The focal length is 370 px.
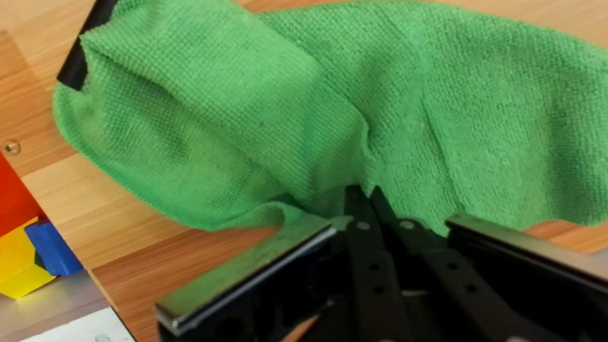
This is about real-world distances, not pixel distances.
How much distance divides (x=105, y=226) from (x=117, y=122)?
0.07 m

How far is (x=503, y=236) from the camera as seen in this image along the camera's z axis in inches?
4.35

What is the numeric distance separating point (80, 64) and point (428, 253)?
0.16 metres

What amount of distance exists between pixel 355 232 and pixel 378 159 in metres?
0.05

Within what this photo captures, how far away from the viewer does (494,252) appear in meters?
0.11

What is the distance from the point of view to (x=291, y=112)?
0.16 m

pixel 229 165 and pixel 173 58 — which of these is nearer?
pixel 173 58

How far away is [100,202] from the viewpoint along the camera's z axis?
0.19m

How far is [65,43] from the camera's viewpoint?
0.17 metres

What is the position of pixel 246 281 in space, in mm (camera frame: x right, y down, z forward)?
(-15, 28, 92)

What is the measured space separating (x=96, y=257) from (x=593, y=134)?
0.826 ft

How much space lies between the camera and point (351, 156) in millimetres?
163

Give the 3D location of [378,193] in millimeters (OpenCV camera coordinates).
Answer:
(33, 10, 160)

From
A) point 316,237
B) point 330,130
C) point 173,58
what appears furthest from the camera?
point 330,130

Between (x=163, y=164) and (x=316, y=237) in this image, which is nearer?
(x=316, y=237)

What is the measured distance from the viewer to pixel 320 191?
0.562 ft

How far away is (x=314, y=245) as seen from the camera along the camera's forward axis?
0.11 meters

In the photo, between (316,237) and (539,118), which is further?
(539,118)

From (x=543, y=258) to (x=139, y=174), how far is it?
163 millimetres

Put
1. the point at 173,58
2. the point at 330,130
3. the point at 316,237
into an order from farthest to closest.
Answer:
1. the point at 330,130
2. the point at 173,58
3. the point at 316,237

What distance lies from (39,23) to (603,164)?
256 millimetres

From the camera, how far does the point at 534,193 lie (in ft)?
0.59

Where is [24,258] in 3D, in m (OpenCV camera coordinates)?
(-0.197, 0.062, 0.260)
